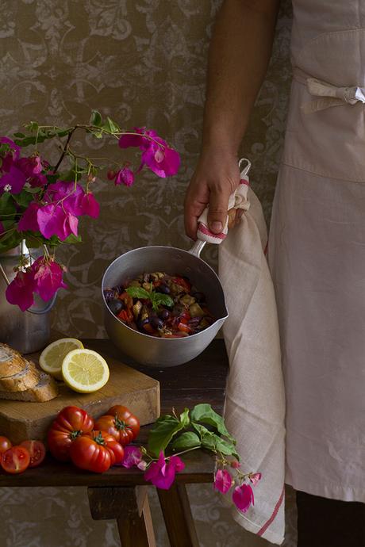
Does the red tomato at (67, 430) or the linen kitchen towel sit farther from the camera? Answer: The linen kitchen towel
Camera distance of the metal saucepan? Answer: 1.66 m
So how far away from us is the cooked vegetable dish in this picture? Answer: 1.58 m
Distance from the lemon slice at (85, 370) to the cooked vegetable dish at (160, 305)? Answer: 0.14 m
Length of the straight line joining the spot at pixel (356, 142) and the linen kitchen towel at (254, 368)? Answer: 0.35 m
From the camera, how far is the spot at pixel (297, 109)? Answer: 1.68 m
